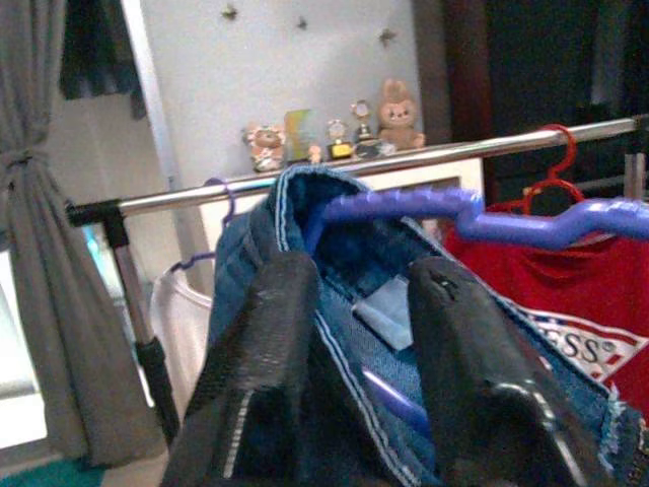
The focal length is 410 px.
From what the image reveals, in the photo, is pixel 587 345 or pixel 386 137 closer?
pixel 587 345

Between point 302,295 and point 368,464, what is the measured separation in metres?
0.044

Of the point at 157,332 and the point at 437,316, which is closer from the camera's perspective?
the point at 437,316

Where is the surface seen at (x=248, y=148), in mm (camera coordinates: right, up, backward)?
(-210, 261, -1122)

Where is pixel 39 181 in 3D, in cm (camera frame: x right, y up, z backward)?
(-73.7, 16.3, -105.3)

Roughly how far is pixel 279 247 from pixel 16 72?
1.208 metres

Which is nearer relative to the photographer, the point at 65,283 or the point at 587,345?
the point at 587,345

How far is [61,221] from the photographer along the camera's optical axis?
43.14 inches

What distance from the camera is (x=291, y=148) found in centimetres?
113.1

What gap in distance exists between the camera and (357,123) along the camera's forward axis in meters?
1.140

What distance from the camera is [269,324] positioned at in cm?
6.8

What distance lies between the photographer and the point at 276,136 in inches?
43.47

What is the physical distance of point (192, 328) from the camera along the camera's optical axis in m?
0.570

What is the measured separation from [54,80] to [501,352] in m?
1.277

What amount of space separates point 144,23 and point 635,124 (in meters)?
1.038

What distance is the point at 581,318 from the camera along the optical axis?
1.848 ft

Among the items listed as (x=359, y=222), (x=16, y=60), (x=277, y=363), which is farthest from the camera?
(x=16, y=60)

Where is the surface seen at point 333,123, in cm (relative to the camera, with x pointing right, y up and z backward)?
(1.9, 32.8, -111.7)

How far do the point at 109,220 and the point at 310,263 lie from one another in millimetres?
487

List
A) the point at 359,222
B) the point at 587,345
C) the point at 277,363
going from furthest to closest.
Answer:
the point at 587,345 → the point at 359,222 → the point at 277,363

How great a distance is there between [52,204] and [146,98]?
38.3 centimetres

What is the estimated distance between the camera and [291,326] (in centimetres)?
6.9

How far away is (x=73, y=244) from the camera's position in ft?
3.672
